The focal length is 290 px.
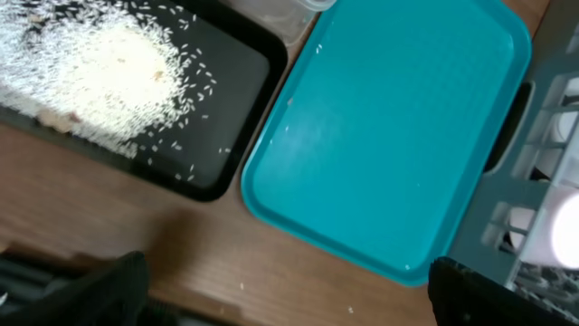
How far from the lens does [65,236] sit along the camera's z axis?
0.29m

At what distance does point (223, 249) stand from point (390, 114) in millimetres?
269

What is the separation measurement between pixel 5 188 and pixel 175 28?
8.93 inches

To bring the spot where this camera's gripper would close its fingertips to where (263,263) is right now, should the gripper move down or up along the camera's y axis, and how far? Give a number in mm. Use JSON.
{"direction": "down", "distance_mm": 84}

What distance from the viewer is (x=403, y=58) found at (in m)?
0.39

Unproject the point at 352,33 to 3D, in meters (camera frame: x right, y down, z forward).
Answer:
(0.076, -0.162, 0.364)

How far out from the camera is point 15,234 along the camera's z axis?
28.2cm

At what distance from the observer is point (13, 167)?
0.28 metres

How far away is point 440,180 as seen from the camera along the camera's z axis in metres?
0.41

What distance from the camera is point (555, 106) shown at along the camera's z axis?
0.38 metres

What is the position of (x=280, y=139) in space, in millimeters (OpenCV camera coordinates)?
(-13, -28, 346)

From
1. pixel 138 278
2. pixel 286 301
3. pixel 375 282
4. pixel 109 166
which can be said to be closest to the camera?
pixel 138 278

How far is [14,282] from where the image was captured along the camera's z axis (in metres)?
0.27

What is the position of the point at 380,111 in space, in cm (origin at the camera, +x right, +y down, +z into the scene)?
(11.6, -6.8, 38.1)

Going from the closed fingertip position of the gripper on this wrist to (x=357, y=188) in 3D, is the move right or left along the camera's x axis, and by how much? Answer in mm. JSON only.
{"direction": "right", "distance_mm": 86}

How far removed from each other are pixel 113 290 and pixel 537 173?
0.46 meters

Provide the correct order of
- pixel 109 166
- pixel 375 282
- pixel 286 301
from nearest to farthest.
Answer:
pixel 109 166
pixel 286 301
pixel 375 282

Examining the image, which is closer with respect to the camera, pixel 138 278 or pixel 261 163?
pixel 138 278

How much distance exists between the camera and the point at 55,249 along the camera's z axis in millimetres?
292

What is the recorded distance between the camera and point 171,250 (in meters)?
0.32

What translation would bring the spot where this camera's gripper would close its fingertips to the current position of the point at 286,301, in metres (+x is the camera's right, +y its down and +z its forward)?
(-0.005, 0.134, 0.264)

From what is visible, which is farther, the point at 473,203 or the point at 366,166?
the point at 473,203

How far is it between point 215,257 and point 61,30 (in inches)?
10.90

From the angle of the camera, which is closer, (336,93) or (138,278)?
(138,278)

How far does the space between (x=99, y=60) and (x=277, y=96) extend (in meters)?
0.18

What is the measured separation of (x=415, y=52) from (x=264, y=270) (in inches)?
13.44

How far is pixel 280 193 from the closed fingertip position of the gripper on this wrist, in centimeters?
25.4
